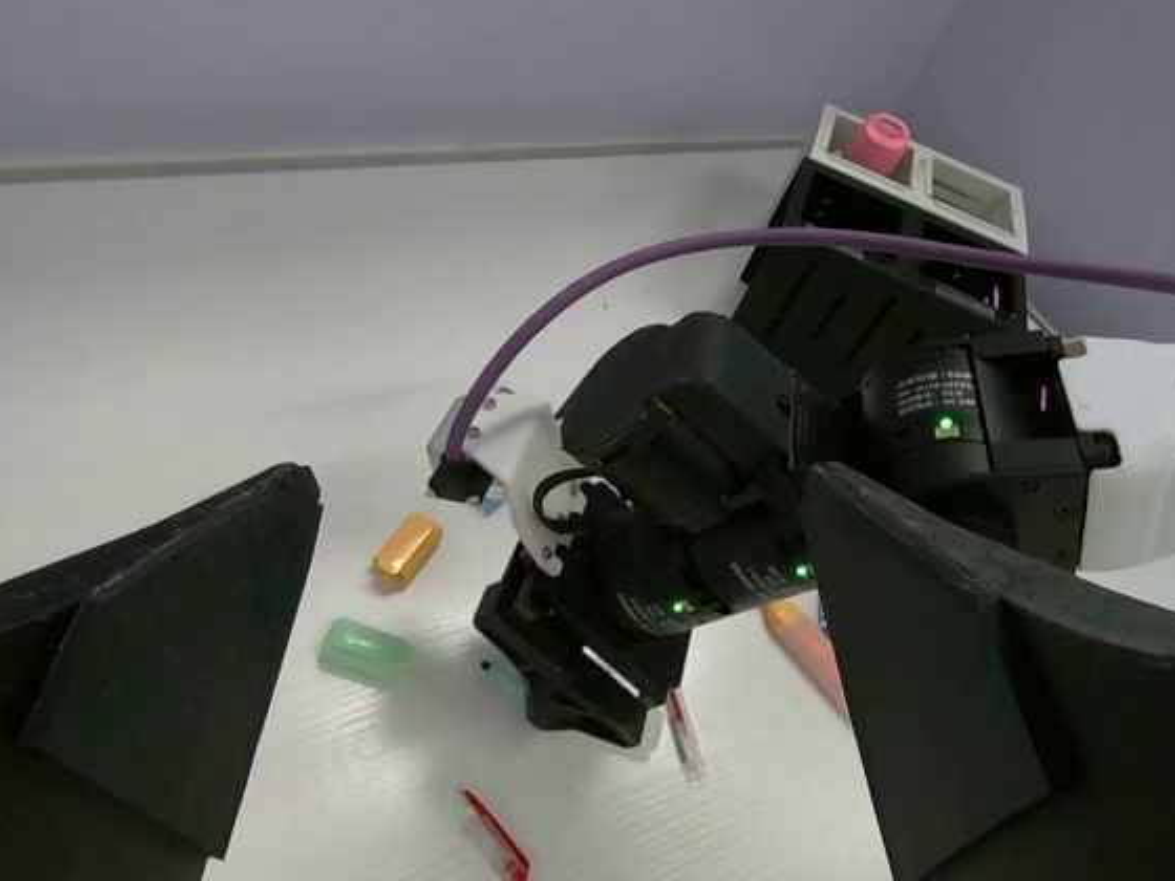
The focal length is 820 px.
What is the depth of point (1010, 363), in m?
0.270
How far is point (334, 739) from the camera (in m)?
0.396
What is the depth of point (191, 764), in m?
0.105
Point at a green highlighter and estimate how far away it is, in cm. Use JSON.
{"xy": [361, 651], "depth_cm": 41.5}
